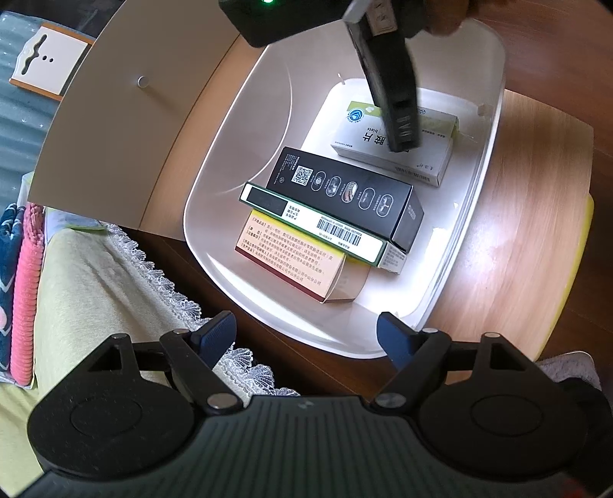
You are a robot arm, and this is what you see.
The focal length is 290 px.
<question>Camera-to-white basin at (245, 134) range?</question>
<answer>About 27.3 centimeters.</answer>
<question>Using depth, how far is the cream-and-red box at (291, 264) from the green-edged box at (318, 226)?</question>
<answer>Approximately 4.1 centimeters.</answer>
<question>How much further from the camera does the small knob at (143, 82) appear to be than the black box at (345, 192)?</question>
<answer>That's about 7.4 centimeters.</answer>
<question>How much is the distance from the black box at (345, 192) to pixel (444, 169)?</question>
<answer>Estimated: 10.5 centimeters.</answer>
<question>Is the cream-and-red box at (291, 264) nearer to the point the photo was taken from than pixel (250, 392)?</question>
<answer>Yep</answer>
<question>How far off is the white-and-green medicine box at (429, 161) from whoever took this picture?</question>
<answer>Around 22.7 centimeters.</answer>
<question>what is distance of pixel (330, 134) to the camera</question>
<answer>31.7 centimeters from the camera.</answer>
